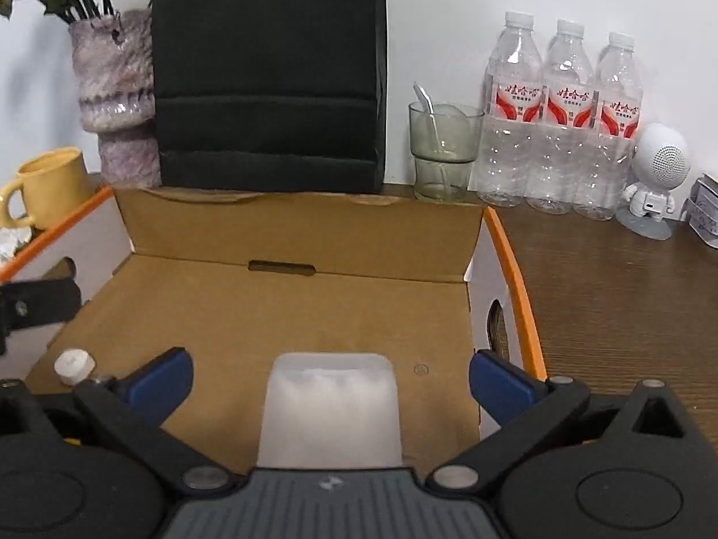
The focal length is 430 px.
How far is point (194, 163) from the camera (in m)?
0.46
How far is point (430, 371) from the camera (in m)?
0.26
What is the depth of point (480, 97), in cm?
47.0
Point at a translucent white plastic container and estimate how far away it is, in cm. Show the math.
Position in the image: (330, 411)
Endpoints: (263, 410), (399, 411)
Size in the image = √((399 − 263)² + (411 − 410)²) = 136 px
Actual size ≈ 6.4 cm
Depth = focal length × actual size ÷ size in the image = 430 × 6.4 ÷ 136 = 20.2 cm
